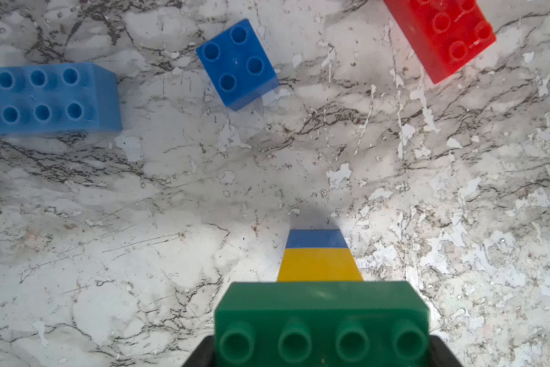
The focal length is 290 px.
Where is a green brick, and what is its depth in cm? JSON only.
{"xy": [321, 347], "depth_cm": 7.8}
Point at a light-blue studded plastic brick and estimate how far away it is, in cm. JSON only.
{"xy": [63, 96], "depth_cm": 14.7}
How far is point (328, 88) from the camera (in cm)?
17.0
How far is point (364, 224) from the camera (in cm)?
17.8
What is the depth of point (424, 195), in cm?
17.8
